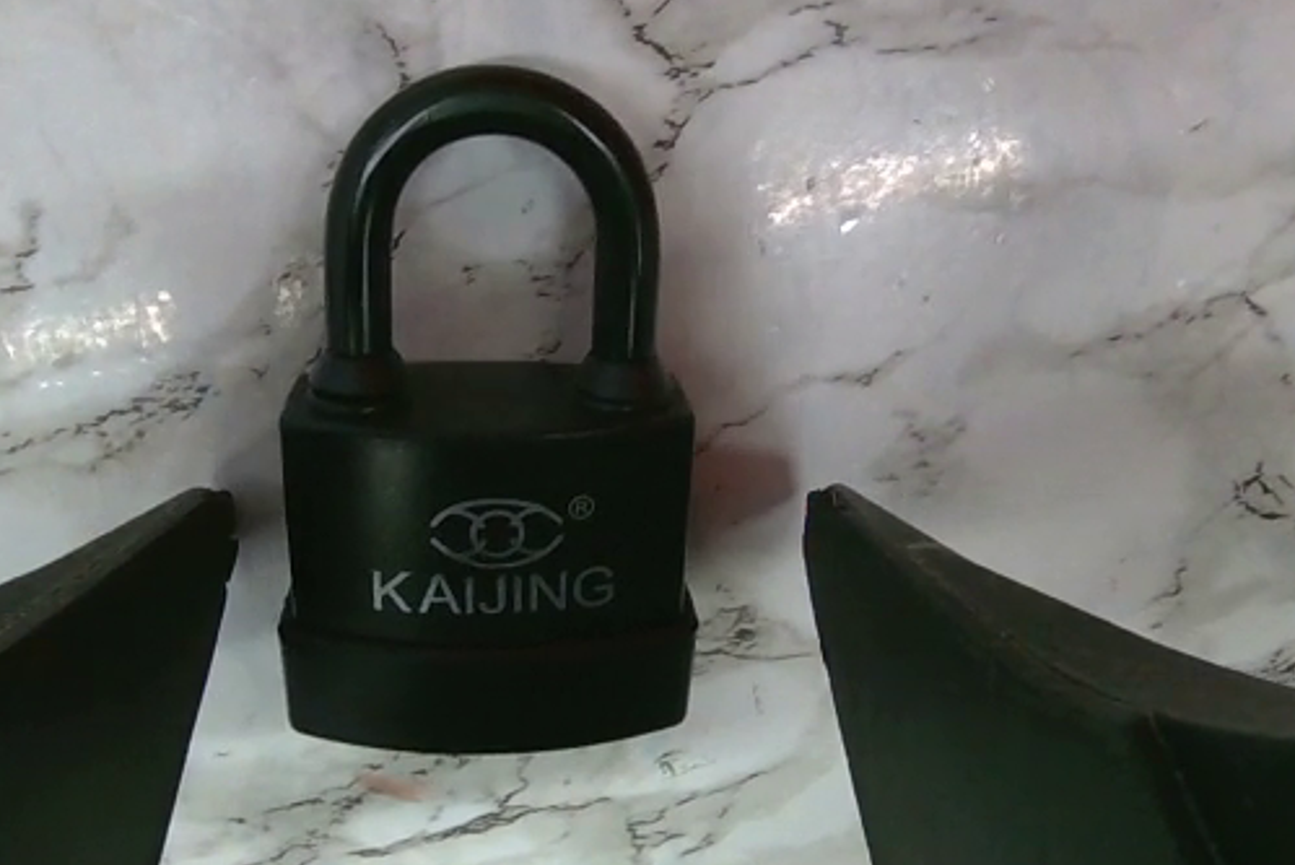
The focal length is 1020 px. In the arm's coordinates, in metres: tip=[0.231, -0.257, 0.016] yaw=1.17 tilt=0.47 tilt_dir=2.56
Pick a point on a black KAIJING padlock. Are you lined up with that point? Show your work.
Black KAIJING padlock: pixel (489, 510)
Where the gripper would land: (513, 509)
Offset right in the picture ≈ -0.004 m
Offset up in the picture ≈ 0.011 m
Picture right, in the arm's axes = (cos(yaw), sin(yaw)) = (cos(1.17), sin(1.17)) = (0.390, 0.921)
Picture up, in the arm's axes = (-sin(yaw), cos(yaw)) = (-0.921, 0.390)
Move = offset right * picture right + offset up * picture up = -0.004 * (0.390, 0.921) + 0.011 * (-0.921, 0.390) = (-0.012, 0.001) m
Target = tip + move = (0.231, -0.257) + (-0.012, 0.001) = (0.219, -0.256) m
Distance to move = sqrt((-0.012)^2 + 0.001^2) = 0.012 m
Lined up (within 0.02 m)? 0.012 < 0.02, so yes
